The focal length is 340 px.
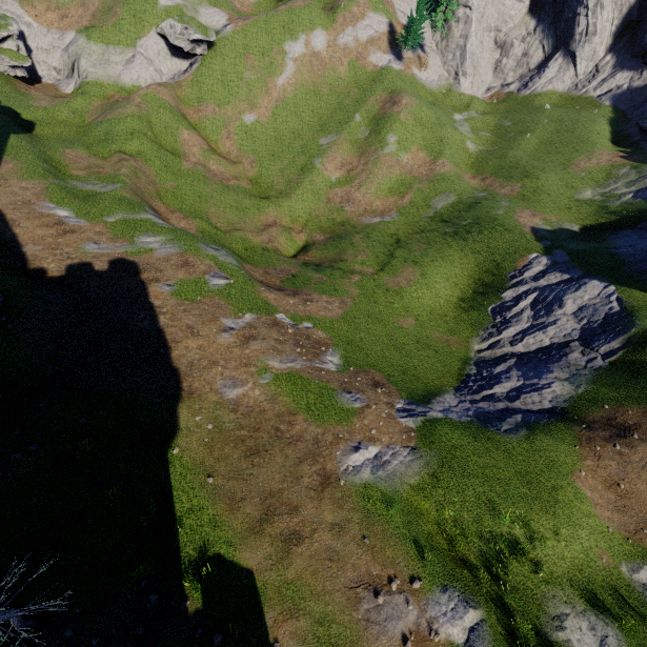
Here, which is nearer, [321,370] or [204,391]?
[204,391]

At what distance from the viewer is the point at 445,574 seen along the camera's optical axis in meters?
13.9

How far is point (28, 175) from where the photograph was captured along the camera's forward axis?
94.9 feet

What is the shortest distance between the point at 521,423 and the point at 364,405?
962 cm

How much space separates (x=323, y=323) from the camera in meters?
27.5

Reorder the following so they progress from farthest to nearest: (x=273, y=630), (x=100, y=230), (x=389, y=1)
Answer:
(x=389, y=1) → (x=100, y=230) → (x=273, y=630)

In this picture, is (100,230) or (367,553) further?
(100,230)

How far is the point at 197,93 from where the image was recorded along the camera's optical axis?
4634 centimetres

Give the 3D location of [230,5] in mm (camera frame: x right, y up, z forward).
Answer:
(-14555, 50034, 52608)

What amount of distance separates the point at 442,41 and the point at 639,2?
2819cm

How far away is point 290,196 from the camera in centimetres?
4383

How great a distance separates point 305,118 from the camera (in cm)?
4988

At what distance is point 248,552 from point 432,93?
68077 millimetres

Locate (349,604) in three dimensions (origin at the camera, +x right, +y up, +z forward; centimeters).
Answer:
(97, -1026, 1241)

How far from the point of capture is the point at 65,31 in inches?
1753

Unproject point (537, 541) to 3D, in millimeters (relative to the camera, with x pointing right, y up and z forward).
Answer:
(9646, -9824, 15198)

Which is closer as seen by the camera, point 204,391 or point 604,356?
point 204,391

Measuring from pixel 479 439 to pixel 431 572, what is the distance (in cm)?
773

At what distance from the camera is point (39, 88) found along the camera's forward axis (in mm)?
43424

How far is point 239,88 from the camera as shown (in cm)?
4786

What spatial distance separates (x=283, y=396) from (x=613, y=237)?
128 ft

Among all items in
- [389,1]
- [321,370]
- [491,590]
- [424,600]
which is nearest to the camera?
[424,600]

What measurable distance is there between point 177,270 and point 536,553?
26.5 metres
